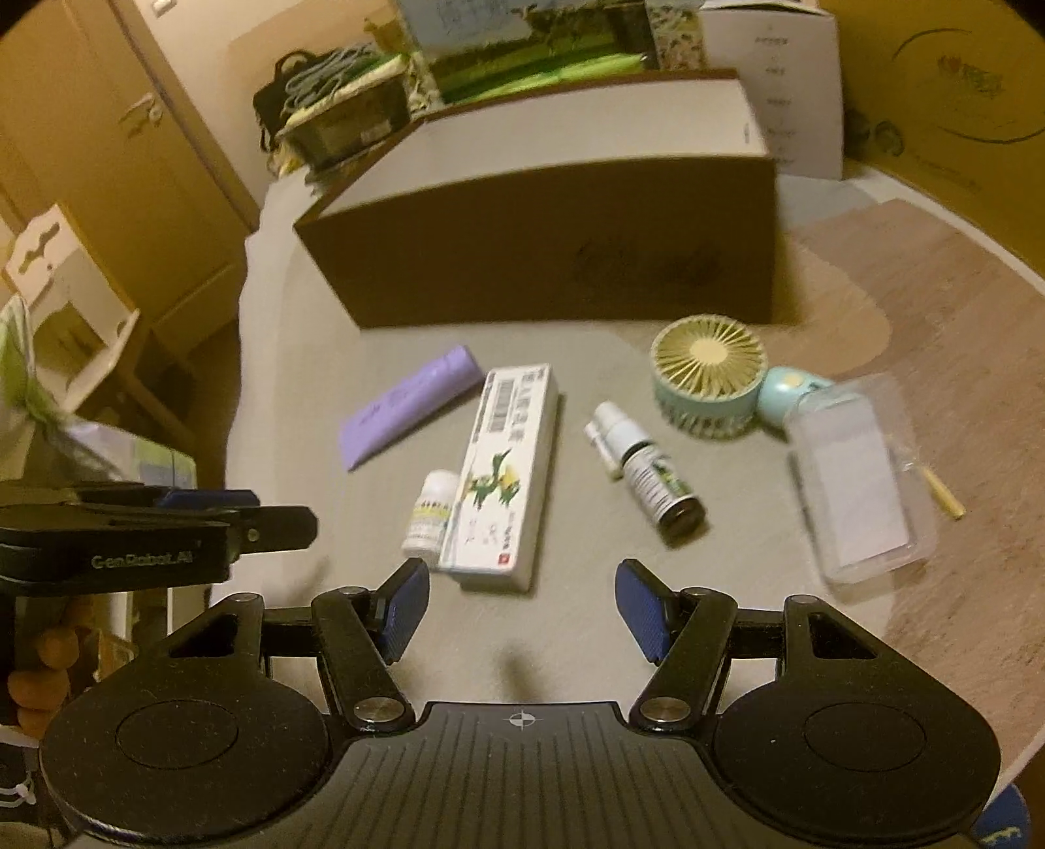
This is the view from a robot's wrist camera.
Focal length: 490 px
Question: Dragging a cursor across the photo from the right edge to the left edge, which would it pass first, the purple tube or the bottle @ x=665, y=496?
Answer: the bottle

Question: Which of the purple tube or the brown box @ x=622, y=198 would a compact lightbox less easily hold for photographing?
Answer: the brown box

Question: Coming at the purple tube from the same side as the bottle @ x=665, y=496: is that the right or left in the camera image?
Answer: right

